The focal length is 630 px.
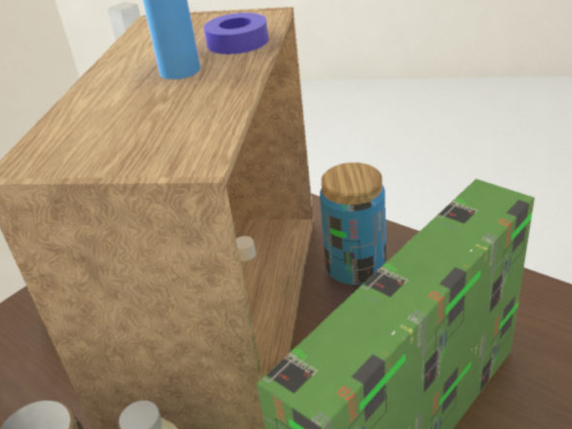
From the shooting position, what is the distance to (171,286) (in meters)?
0.474

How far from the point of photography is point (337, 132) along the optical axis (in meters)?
2.959

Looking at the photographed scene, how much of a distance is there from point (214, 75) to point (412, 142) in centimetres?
234.6

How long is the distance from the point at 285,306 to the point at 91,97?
319 millimetres

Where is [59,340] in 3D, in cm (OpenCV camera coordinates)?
(-19.0, 10.6, 53.1)

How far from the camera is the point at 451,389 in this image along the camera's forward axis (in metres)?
0.533

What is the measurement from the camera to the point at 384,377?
414 millimetres

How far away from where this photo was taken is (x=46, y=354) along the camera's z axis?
0.709 meters

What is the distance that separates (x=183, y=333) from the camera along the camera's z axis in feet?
1.652

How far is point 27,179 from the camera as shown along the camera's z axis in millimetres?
440

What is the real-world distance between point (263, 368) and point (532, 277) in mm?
331

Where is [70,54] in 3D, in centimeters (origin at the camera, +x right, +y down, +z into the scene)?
(-39.4, -29.3, 115.5)

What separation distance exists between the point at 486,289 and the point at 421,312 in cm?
10.6

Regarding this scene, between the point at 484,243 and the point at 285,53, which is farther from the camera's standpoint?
the point at 285,53

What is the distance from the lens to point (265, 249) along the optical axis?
0.810m

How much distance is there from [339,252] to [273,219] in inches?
6.54

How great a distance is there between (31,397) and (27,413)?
19.5 cm

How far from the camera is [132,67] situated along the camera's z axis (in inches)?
23.35

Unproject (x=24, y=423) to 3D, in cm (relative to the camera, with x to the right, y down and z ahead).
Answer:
(-19.7, 15.7, 47.5)
